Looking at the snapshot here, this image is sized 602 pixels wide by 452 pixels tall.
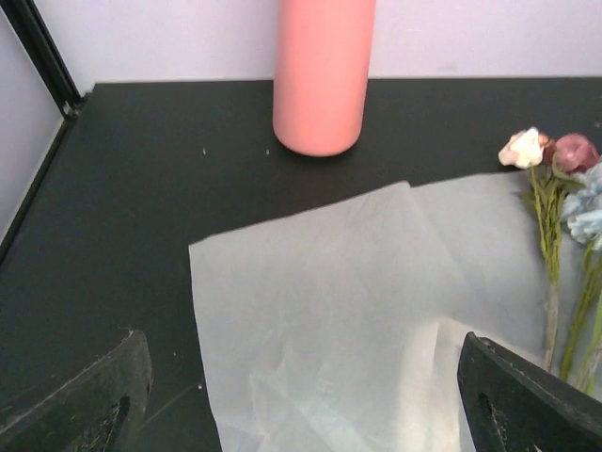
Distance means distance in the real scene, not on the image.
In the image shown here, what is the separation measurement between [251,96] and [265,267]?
1.038 feet

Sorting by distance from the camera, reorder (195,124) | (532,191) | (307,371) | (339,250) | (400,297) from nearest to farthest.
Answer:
(307,371), (400,297), (339,250), (532,191), (195,124)

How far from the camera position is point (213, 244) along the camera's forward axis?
399 mm

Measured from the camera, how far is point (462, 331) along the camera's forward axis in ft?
1.143

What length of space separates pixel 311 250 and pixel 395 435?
189 millimetres

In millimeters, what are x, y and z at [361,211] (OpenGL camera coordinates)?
(69, 21, -431)

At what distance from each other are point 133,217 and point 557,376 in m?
0.457

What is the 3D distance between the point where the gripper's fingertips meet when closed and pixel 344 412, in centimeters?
23.8

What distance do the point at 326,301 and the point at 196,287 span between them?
13.1 cm

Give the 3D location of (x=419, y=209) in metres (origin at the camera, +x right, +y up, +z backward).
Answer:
(0.139, 0.023, -0.435)

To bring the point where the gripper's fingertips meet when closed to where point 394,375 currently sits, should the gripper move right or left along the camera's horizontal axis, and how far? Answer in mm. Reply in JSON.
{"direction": "right", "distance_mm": 80}

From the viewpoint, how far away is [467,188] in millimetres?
460

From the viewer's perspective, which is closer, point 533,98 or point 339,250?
point 339,250

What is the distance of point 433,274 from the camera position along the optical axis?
385 mm

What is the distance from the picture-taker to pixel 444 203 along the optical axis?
44.4 cm

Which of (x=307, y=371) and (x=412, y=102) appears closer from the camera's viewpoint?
(x=307, y=371)

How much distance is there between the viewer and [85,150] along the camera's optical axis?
487 mm

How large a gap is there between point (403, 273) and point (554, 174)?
228 millimetres

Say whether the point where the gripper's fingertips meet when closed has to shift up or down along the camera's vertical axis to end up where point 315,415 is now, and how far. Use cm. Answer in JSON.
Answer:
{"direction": "down", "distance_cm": 11.9}

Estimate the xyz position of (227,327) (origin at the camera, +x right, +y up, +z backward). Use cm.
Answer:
(-7.0, -9.1, -34.2)

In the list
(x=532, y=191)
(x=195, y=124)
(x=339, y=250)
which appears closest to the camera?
(x=339, y=250)

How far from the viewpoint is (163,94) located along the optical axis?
1.876 feet

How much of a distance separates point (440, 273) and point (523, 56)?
1.546ft

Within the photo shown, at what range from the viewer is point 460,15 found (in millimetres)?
557

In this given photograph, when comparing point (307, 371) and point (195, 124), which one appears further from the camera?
point (195, 124)

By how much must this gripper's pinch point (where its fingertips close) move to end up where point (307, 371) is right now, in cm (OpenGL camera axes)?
(0.3, -9.1, -22.4)

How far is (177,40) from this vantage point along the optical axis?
55.2cm
